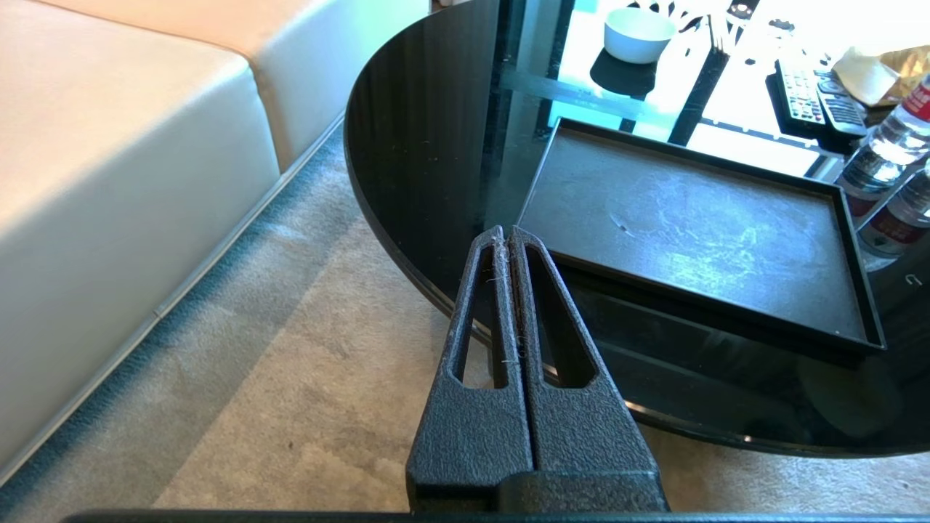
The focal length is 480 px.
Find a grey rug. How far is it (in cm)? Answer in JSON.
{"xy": [253, 415], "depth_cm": 81.2}
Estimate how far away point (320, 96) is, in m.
1.020
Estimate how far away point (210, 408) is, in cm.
81.5
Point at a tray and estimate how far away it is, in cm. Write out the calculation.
Pixel: (721, 233)
Endpoints: (530, 189), (867, 282)
Apparent size = sqrt((867 - 530)^2 + (282 - 189)^2) = 350 px
True size: about 35.9 cm
Distance from the camera = focal length * true size / apparent size = 480 * 35.9 / 350 = 49.2 cm
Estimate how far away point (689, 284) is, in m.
0.478
